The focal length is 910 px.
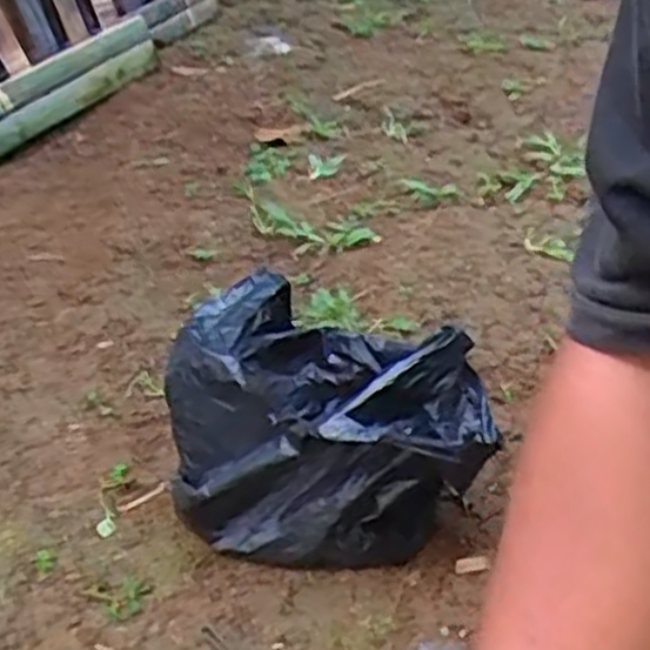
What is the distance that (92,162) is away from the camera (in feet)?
3.38

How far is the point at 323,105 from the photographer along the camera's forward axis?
107.8 centimetres

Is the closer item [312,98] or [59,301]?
[59,301]

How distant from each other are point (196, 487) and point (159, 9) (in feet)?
2.81

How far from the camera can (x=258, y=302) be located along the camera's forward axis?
595 mm

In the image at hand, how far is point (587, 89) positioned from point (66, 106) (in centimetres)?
62.0

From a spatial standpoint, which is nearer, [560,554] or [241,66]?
[560,554]

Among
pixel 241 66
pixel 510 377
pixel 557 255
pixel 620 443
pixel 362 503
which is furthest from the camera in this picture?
pixel 241 66

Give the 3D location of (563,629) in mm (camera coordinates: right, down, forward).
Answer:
(90, 114, 343)

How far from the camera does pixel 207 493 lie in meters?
0.54

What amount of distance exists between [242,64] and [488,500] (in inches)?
31.25

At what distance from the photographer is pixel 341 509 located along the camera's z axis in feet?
1.78

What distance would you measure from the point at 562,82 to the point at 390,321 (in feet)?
1.57

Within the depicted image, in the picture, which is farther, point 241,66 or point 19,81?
point 241,66

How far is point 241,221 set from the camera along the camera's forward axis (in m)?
0.91

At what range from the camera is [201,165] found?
1.01 metres

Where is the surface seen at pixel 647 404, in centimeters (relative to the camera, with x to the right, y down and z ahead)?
(11.8, 2.9, 33.9)

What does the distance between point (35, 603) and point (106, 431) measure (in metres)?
0.16

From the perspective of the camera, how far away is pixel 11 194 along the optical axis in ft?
3.24

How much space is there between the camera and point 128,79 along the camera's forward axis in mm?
1180

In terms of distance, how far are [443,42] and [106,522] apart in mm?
871

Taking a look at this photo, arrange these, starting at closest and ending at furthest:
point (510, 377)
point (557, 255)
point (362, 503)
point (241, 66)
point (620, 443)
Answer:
1. point (620, 443)
2. point (362, 503)
3. point (510, 377)
4. point (557, 255)
5. point (241, 66)

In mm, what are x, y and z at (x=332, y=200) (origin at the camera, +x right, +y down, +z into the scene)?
(7, -124, 918)
